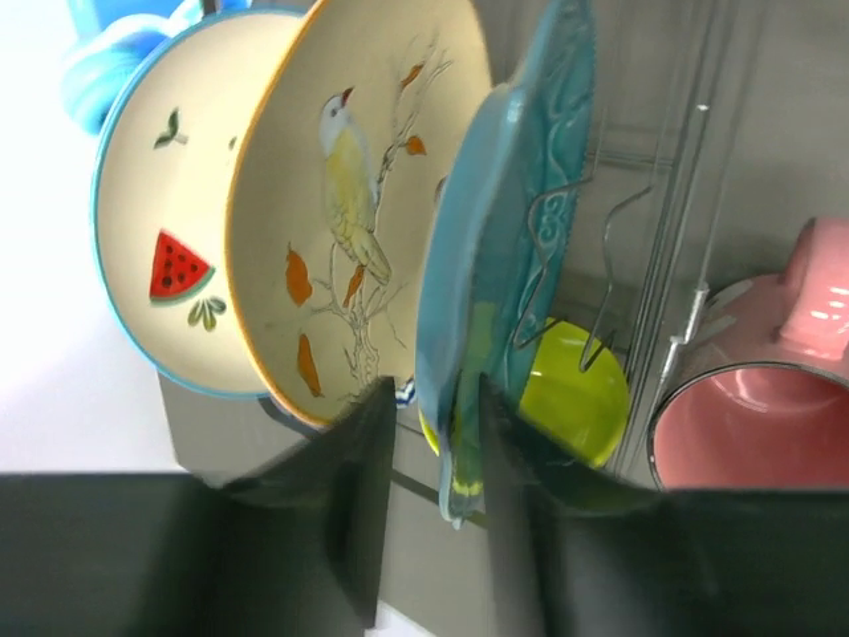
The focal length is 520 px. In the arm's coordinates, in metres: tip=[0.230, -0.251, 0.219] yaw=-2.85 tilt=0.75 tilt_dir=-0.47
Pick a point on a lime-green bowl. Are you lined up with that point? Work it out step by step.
Lime-green bowl: at (579, 408)
Going straight down, the gripper lands at: (434, 386)
Offset right in the picture ~ -0.002 m
Offset up in the picture ~ -0.080 m
Picture right, in the arm's axes = (cos(yaw), sin(yaw)) = (cos(-2.85), sin(-2.85)) = (-0.958, -0.287)
Picture up, in the arm's axes = (-sin(yaw), cos(yaw)) = (0.287, -0.958)
Move = offset right * picture right + offset up * picture up = -0.002 * (-0.958, -0.287) + (-0.080) * (0.287, -0.958) = (-0.021, 0.077) m
Goal = tip + move = (0.230, -0.251) + (-0.021, 0.077) = (0.209, -0.174) m
Distance to move = sqrt((-0.021)**2 + 0.077**2) = 0.080 m
Lined up (within 0.02 m)? 0.080 >= 0.02, so no
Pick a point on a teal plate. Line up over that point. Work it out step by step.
Teal plate: at (467, 312)
Going straight down, the gripper lands at: (434, 386)
Offset right in the picture ~ 0.011 m
Offset up in the picture ~ 0.026 m
Picture right, in the arm's axes = (cos(yaw), sin(yaw)) = (cos(-2.85), sin(-2.85)) = (-0.958, -0.287)
Picture up, in the arm's axes = (-sin(yaw), cos(yaw)) = (0.287, -0.958)
Move = offset right * picture right + offset up * picture up = 0.011 * (-0.958, -0.287) + 0.026 * (0.287, -0.958) = (-0.003, -0.028) m
Goal = tip + move = (0.230, -0.251) + (-0.003, -0.028) = (0.227, -0.279) m
Distance to move = sqrt((-0.003)**2 + (-0.028)**2) = 0.028 m
Lined up to begin with (within 0.02 m)? 0.028 >= 0.02, so no
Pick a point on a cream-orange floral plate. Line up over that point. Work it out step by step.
Cream-orange floral plate: at (376, 96)
Going straight down, the gripper lands at: (434, 386)
Offset right in the picture ~ -0.079 m
Offset up in the picture ~ 0.080 m
Picture right, in the arm's axes = (cos(yaw), sin(yaw)) = (cos(-2.85), sin(-2.85)) = (-0.958, -0.287)
Picture up, in the arm's axes = (-sin(yaw), cos(yaw)) = (0.287, -0.958)
Move = offset right * picture right + offset up * picture up = -0.079 * (-0.958, -0.287) + 0.080 * (0.287, -0.958) = (0.099, -0.054) m
Goal = tip + move = (0.230, -0.251) + (0.099, -0.054) = (0.329, -0.305) m
Distance to move = sqrt(0.099**2 + (-0.054)**2) = 0.113 m
Lined up to begin with (within 0.02 m)? 0.113 >= 0.02, so no
